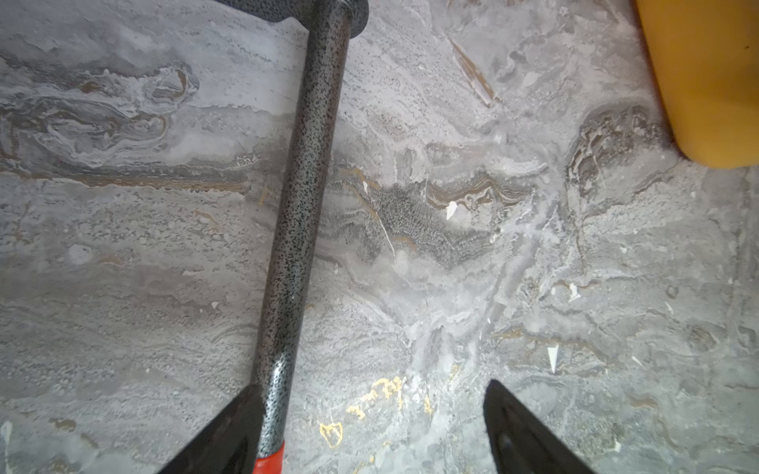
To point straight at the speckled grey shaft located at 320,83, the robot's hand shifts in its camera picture up.
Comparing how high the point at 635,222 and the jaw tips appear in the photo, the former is higher.
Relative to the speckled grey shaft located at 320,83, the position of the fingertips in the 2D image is lower.
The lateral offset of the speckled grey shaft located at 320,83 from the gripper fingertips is 2.7 centimeters to the left.
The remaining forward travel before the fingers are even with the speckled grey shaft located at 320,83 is 9.5 centimeters.
